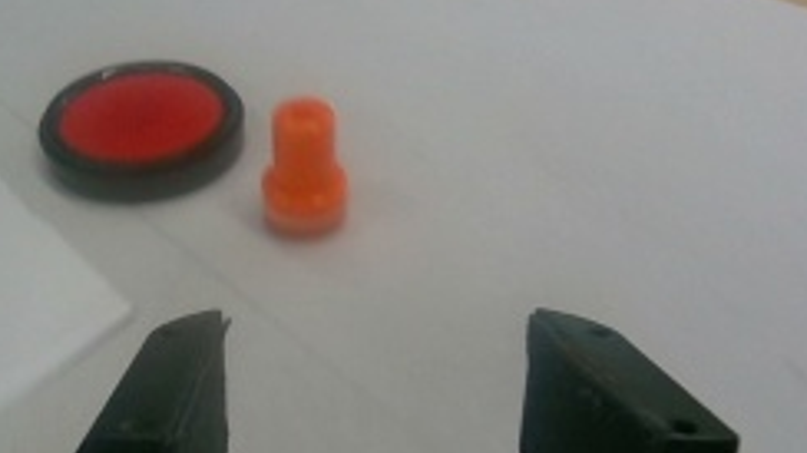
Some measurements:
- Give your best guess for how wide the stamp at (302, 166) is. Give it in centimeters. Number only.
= 2
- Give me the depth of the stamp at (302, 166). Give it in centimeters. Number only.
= 21
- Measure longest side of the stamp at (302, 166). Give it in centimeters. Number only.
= 4
